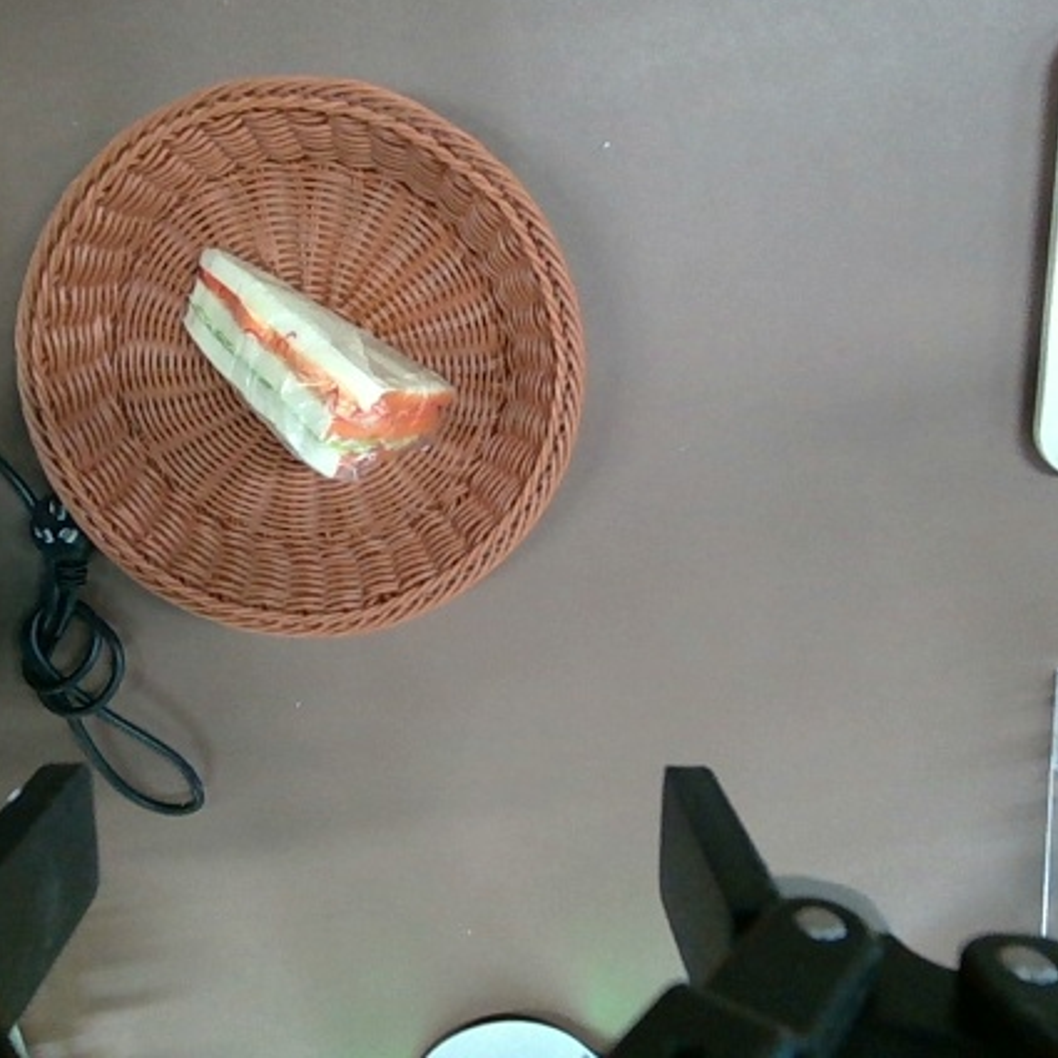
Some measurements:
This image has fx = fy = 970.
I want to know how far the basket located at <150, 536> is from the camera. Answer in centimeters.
53.5

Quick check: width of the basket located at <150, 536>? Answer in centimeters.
28.9

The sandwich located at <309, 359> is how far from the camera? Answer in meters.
0.449

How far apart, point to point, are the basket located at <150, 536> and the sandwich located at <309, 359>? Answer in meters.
0.159

